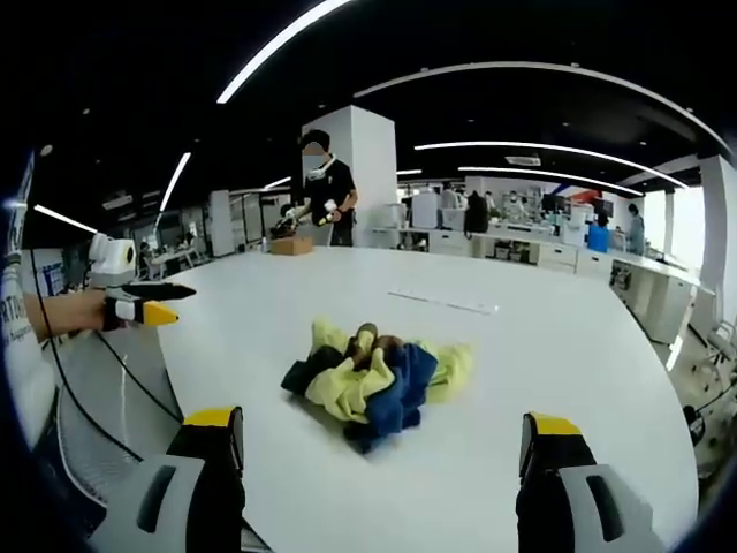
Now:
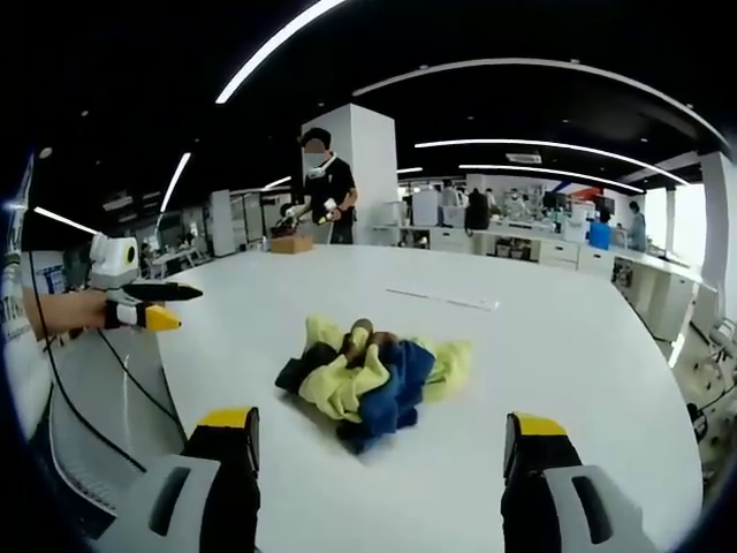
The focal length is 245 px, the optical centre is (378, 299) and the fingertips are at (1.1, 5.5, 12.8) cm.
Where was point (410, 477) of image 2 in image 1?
[415, 475]
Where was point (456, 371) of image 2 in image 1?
[458, 373]
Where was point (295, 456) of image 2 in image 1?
[302, 456]
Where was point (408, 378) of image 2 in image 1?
[412, 381]
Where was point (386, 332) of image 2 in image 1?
[391, 336]
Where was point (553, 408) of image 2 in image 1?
[556, 409]
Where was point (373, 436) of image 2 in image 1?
[379, 436]
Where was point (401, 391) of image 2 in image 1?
[405, 392]
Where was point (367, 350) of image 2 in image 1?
[373, 353]
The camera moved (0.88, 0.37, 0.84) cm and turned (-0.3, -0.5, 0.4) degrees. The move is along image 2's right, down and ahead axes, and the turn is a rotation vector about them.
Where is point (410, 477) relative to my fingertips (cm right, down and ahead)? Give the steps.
In image 1: (415, 475)
Lens distortion: too large to triangulate
Depth by eye ≈ 17.9 cm
Right of the camera ≈ 2.9 cm
Down from the camera ≈ 16.3 cm
From the fingertips = (right, down, depth) − fingertips = (2.9, 16.3, 17.9) − (1.1, 5.5, 12.8) = (1.8, 10.8, 5.1) cm
Between the fingers? no
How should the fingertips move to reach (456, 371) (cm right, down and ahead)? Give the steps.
In image 1: (458, 373)
Lens distortion: small
Corrected for the turn = (458, 373) rotated by (0.3, 0.5, -0.4) degrees = (461, 371)
Parallax in x = 461 − 456 = 5 px, too small to triangulate
Depth by eye ≈ 30.0 cm
Right of the camera ≈ 10.3 cm
Down from the camera ≈ 9.5 cm
From the fingertips = (right, down, depth) − fingertips = (10.3, 9.5, 30.0) − (1.1, 5.5, 12.8) = (9.2, 4.0, 17.2) cm
Between the fingers? no
